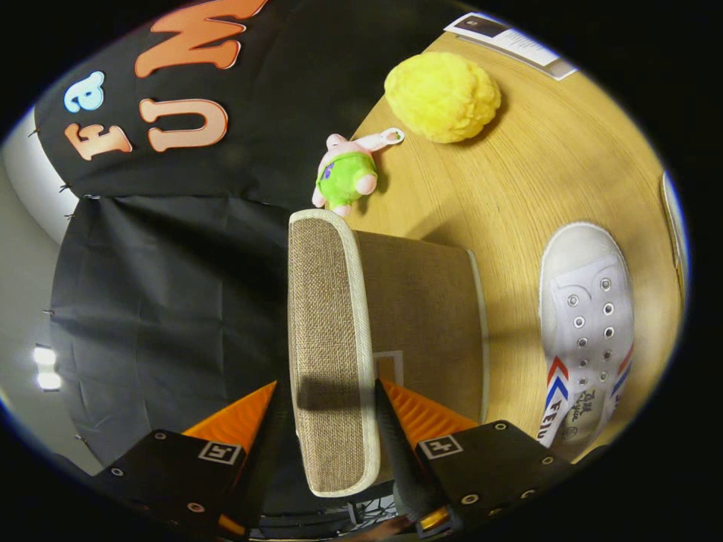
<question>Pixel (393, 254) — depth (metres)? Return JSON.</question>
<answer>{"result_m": 0.209}</answer>
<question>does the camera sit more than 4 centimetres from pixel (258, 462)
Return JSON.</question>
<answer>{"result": true}</answer>
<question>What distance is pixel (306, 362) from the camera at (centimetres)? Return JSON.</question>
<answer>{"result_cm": 12.3}</answer>
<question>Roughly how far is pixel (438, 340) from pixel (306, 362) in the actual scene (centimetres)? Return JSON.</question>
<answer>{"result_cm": 13.2}</answer>
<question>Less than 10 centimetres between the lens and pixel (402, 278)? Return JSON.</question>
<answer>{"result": false}</answer>
